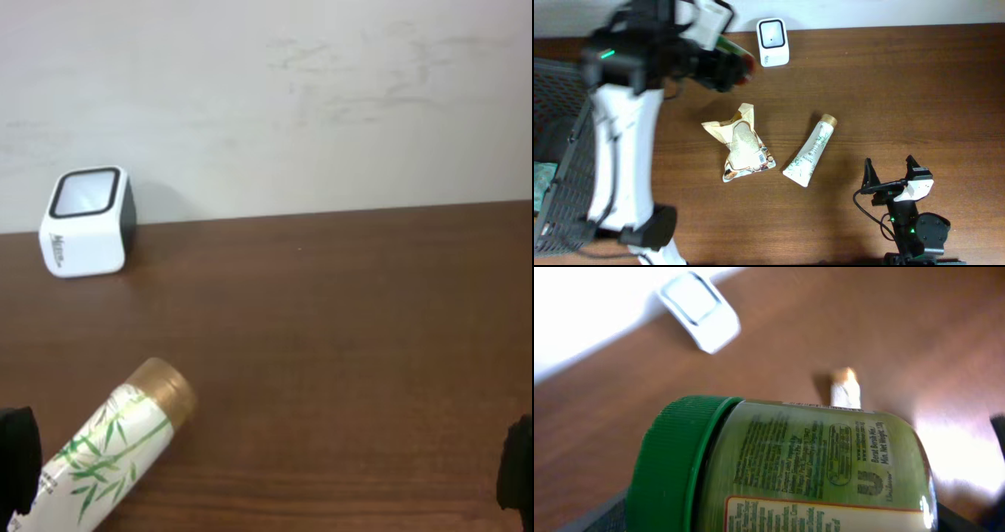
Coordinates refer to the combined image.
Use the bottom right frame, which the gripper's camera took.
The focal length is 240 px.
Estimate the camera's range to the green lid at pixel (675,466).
0.068 metres
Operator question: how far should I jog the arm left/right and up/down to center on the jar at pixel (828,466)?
right 0.017 metres, up 0.026 metres
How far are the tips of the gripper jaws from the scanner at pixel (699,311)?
0.424 metres
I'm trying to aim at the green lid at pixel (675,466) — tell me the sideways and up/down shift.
left 0.026 metres, up 0.025 metres
